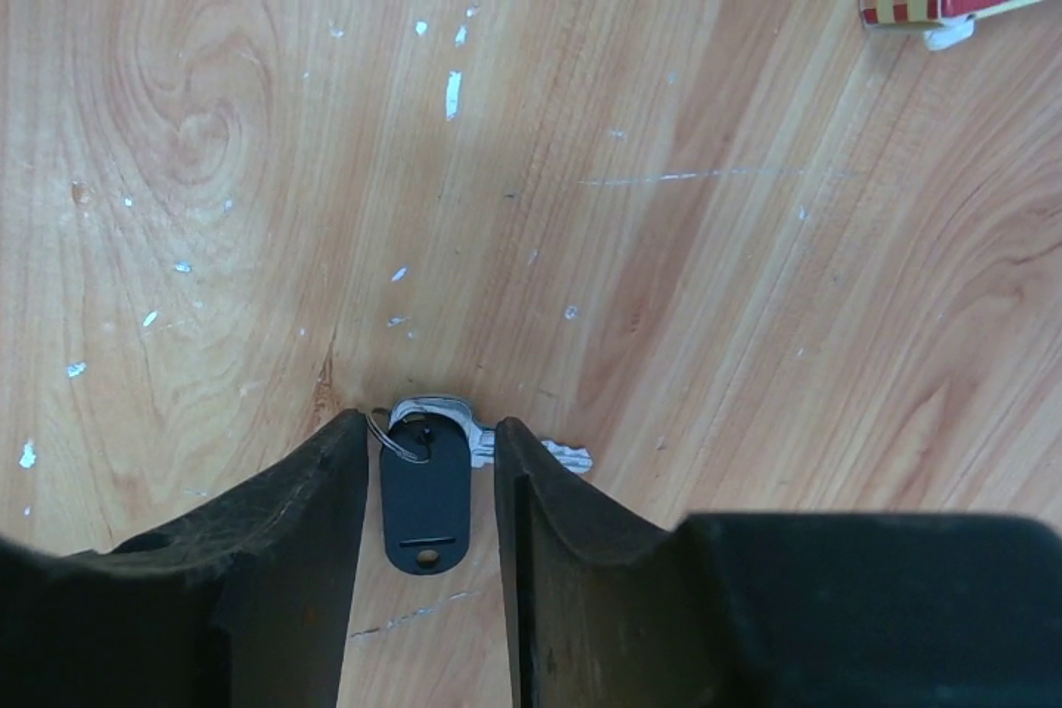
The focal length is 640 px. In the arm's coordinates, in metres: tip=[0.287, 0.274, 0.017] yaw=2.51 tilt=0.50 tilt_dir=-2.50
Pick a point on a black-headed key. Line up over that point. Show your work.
Black-headed key: pixel (425, 505)
Going straight down, the gripper lands at: (428, 427)
Gap right in the picture ≈ -0.002 m
Gap up in the picture ≈ -0.020 m
Picture right, in the arm's axes = (cos(yaw), sin(yaw)) = (cos(2.51), sin(2.51)) = (-0.807, 0.590)
Picture up, in the arm's axes = (-sin(yaw), cos(yaw)) = (-0.590, -0.807)
Move = gap right × picture right + gap up × picture up = -0.002 × (-0.807, 0.590) + (-0.020) × (-0.590, -0.807) = (0.013, 0.015) m
Goal = tip + move = (0.287, 0.274) + (0.013, 0.015) = (0.300, 0.289) m
Distance to move = √(0.013² + 0.015²) = 0.01985 m
Lined up already (within 0.02 m)? 0.01985 < 0.02, so yes
